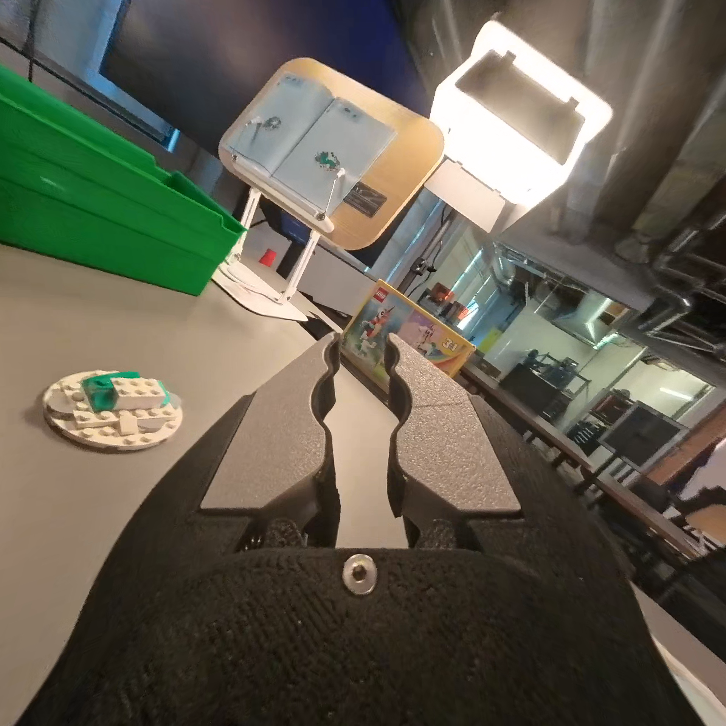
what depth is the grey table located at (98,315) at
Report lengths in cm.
23.7cm
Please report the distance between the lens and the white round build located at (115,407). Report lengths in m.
0.166m
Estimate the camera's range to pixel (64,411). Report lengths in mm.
151mm
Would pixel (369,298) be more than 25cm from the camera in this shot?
yes
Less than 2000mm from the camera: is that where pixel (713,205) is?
no
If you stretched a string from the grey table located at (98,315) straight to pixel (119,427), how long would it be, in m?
0.129m
